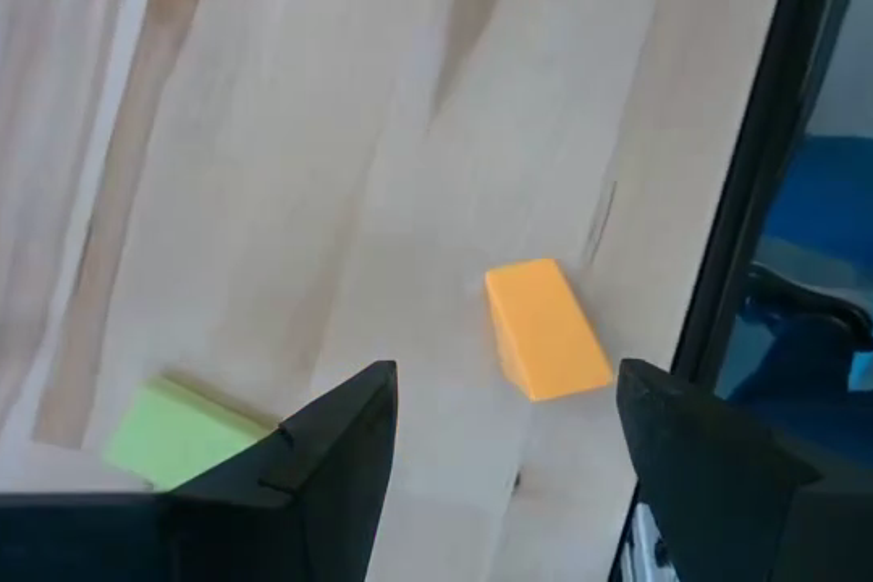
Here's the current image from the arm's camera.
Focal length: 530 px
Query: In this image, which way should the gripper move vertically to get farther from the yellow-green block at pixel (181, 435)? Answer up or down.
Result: Up.
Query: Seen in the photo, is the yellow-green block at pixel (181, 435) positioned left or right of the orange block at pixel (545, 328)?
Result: Left.
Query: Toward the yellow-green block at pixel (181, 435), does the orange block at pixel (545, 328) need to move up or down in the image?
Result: Down.
